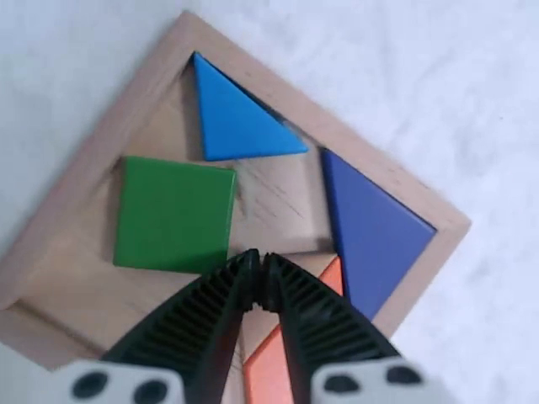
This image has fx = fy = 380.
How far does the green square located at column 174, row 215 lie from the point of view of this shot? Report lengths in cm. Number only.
12.8
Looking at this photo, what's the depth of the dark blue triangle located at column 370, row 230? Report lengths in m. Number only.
0.132
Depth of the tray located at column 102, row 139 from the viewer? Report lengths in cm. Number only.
13.0
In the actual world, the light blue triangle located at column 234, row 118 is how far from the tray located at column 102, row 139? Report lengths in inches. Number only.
1.8
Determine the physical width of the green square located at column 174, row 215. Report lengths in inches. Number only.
1.5
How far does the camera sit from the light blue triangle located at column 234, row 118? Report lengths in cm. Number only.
12.7
